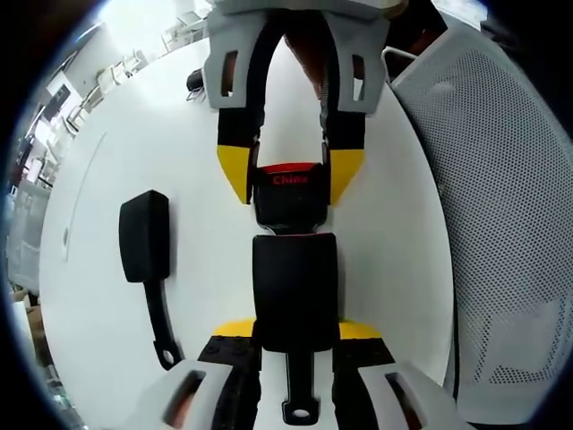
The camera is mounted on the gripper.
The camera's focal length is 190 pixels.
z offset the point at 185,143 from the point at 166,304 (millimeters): 41
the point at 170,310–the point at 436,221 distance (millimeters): 242
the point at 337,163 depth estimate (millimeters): 109
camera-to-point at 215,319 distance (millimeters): 121
